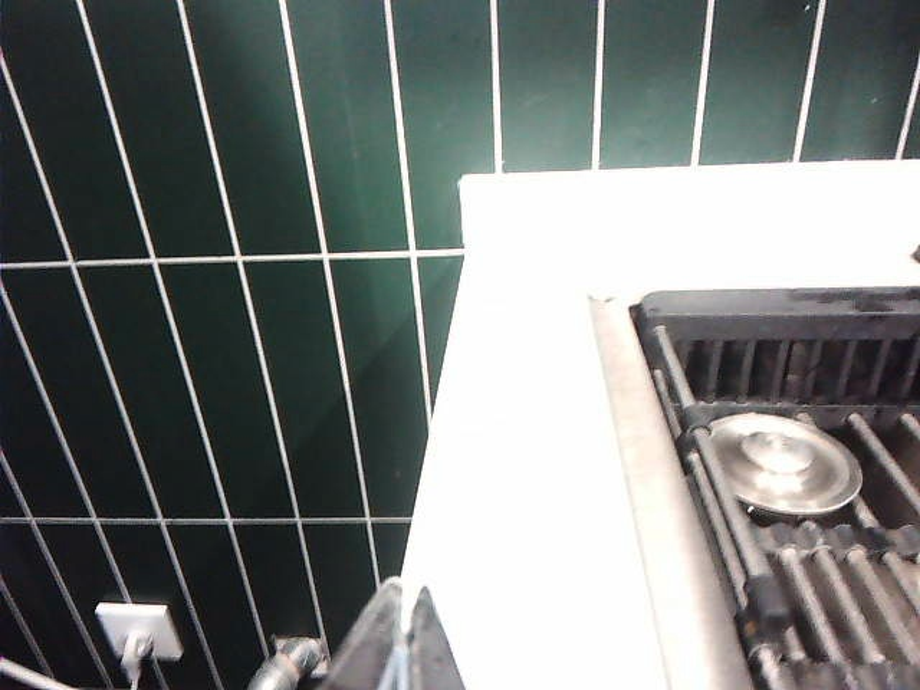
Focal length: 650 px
the dark rack bars sideways correction (centimetres; count right as positive) = 16.7
left or right from the gripper to the round silver drain cover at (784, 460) = right
forward distance from the fingertips along the gripper's pointing direction to the round silver drain cover (centimetres) = 22.2
forward end effector travel left to the dark rack bars (centimetres) = 15.7
